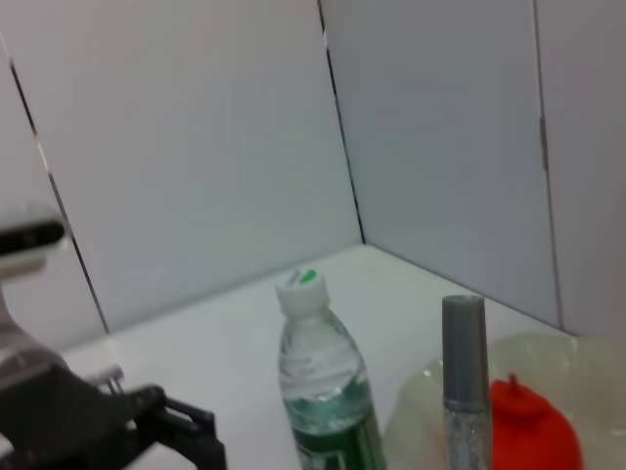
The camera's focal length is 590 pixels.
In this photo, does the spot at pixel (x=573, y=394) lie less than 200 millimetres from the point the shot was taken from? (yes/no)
No
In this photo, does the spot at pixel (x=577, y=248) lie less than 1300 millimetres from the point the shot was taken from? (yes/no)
Yes
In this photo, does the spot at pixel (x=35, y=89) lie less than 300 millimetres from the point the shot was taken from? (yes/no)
No
